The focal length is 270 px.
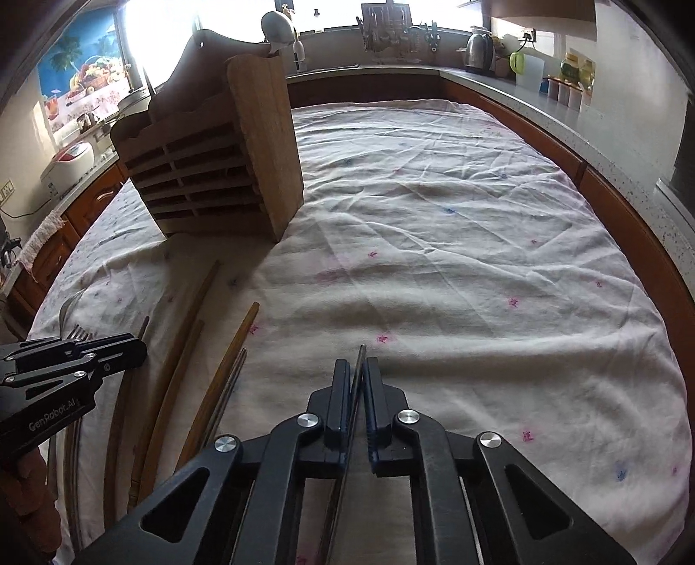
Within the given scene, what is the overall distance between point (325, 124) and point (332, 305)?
1.172ft

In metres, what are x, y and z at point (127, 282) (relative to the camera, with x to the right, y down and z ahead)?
(-0.218, -0.015, 0.189)

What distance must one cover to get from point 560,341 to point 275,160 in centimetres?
21.5

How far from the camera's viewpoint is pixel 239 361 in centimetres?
13.5

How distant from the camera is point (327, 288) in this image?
16.0 cm

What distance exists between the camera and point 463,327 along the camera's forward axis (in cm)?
13.4

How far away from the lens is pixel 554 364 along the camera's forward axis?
111 mm

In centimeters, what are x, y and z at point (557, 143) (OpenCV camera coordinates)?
(33.6, -25.5, 28.6)

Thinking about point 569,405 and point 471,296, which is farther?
point 471,296

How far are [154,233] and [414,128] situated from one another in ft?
1.21

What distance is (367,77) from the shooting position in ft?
2.71

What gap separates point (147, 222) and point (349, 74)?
1.03 m

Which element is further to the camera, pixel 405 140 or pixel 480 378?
pixel 405 140

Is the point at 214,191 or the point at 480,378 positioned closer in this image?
the point at 480,378

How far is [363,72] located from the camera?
0.81 metres

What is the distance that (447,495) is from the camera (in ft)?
0.15

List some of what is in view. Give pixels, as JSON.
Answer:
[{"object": "thin metal chopstick", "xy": [361, 353]}]

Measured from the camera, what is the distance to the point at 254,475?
63 mm
